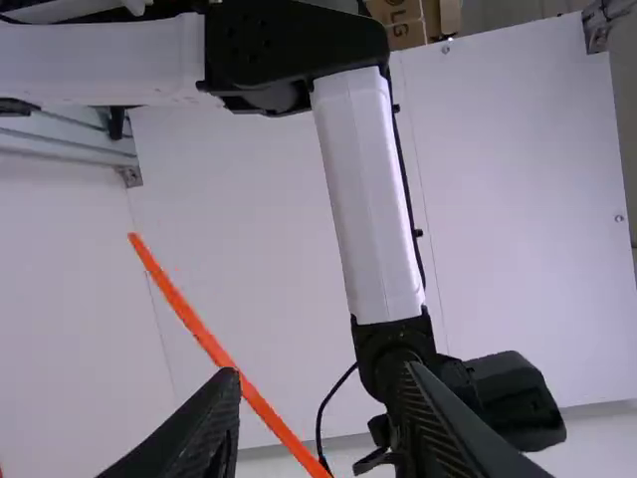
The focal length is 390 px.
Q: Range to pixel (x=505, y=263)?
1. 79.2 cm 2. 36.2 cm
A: 1
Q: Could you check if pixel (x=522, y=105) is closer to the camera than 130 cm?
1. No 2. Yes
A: 2
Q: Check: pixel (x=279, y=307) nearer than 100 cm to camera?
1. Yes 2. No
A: 1
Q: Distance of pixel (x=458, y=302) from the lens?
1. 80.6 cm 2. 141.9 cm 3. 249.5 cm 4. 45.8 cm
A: 1
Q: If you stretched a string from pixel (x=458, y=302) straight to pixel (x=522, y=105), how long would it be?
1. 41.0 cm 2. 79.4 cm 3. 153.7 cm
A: 1
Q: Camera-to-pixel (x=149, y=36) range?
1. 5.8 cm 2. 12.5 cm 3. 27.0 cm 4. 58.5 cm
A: 3
